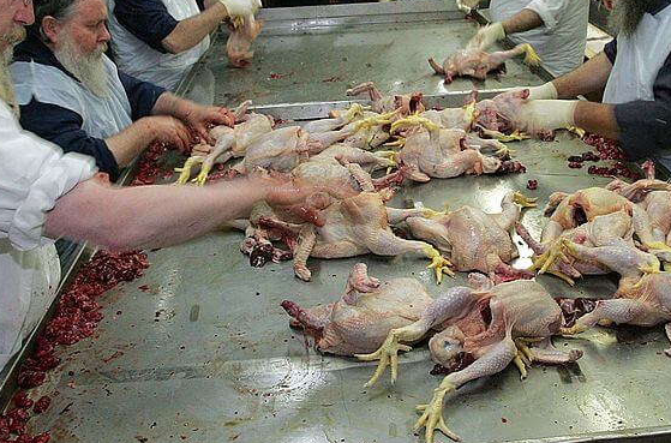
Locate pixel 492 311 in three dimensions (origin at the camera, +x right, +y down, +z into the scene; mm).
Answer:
(415, 235, 2021)

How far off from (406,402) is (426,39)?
12.2 ft

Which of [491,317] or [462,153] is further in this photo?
[462,153]

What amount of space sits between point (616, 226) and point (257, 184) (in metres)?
1.17

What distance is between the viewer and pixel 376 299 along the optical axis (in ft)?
7.03

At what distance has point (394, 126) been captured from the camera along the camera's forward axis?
133 inches

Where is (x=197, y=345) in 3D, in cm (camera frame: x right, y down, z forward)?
(-38, 34, 218)

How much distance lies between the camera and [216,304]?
2.36 meters

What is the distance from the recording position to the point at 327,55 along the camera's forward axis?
497cm

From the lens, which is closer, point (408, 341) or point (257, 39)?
point (408, 341)

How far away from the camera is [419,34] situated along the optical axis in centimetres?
534

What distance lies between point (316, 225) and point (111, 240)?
0.85 metres

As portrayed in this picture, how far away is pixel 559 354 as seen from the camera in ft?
6.49

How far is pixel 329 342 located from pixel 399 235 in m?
0.68

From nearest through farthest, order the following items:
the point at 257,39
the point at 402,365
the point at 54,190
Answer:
the point at 54,190, the point at 402,365, the point at 257,39

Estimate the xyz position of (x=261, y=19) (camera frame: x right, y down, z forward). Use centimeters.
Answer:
(-56, -152, 570)

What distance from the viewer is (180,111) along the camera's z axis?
3.64 m

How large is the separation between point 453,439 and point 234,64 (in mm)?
3577

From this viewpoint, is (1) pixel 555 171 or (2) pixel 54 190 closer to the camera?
(2) pixel 54 190

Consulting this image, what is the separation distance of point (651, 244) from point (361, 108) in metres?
1.73

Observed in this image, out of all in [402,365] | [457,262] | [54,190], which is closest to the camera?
[54,190]

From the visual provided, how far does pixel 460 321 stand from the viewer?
209 cm

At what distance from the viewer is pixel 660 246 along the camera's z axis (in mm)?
2317
